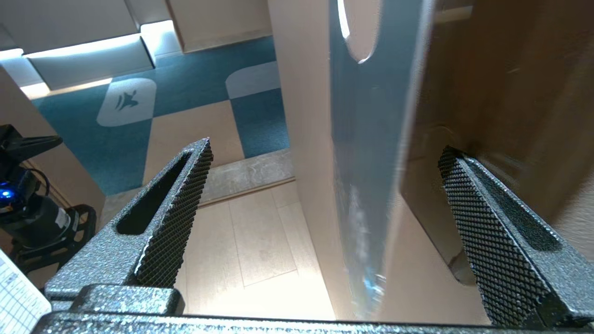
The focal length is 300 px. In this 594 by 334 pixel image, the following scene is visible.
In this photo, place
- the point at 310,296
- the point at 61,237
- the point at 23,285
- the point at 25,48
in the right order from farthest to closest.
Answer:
the point at 25,48
the point at 310,296
the point at 61,237
the point at 23,285

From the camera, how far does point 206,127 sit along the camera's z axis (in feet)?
5.957

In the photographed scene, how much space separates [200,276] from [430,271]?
107.3 cm

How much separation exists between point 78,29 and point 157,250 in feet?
9.621

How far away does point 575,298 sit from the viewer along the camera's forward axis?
0.061 metres

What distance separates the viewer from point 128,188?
1.494m

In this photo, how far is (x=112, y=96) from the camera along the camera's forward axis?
230.0 centimetres

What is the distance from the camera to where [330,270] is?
779mm

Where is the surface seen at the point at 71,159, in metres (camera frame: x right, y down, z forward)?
(-0.950, -0.027, 1.256)

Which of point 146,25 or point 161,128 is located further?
point 146,25

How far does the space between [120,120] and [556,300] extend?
2.338m

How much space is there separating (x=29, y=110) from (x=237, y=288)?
38.77 inches

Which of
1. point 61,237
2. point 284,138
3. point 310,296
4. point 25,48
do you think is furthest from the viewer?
point 25,48

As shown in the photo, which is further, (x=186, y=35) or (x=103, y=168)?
(x=186, y=35)

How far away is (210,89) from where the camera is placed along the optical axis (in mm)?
2164

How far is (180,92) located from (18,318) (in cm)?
201.1

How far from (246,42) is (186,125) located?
1.274 metres

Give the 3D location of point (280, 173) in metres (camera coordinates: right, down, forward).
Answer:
(-0.082, 0.037, 1.441)

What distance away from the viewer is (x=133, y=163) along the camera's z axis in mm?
1646

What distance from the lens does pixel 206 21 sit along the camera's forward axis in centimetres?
259.5

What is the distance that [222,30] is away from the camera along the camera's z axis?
8.802ft

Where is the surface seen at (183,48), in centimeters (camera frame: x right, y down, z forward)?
(-100.3, -103.4, 264.9)
